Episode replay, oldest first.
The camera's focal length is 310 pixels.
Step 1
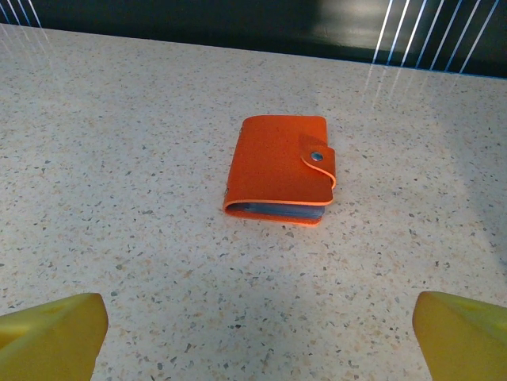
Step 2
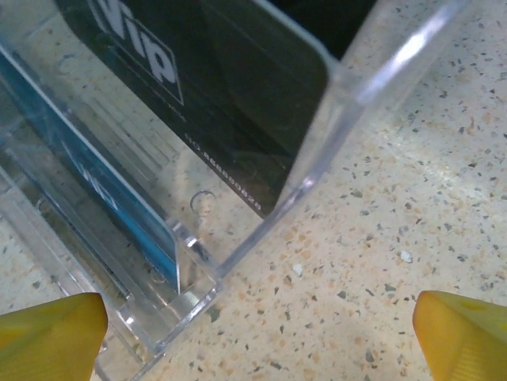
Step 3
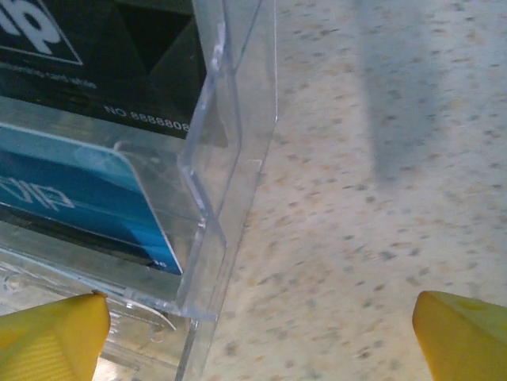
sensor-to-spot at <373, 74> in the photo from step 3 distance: 13.0 centimeters
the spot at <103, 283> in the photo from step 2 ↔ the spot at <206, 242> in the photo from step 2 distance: 4.5 centimeters
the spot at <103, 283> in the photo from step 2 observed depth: 12.4 centimeters
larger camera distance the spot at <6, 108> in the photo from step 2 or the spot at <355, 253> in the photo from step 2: the spot at <6, 108> in the photo from step 2
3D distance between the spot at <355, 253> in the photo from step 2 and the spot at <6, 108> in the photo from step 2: 17.0 centimeters
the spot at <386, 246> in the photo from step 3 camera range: 11.2 centimeters
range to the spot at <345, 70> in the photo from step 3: 13.1 centimeters
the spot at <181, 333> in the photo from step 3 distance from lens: 11.0 centimeters
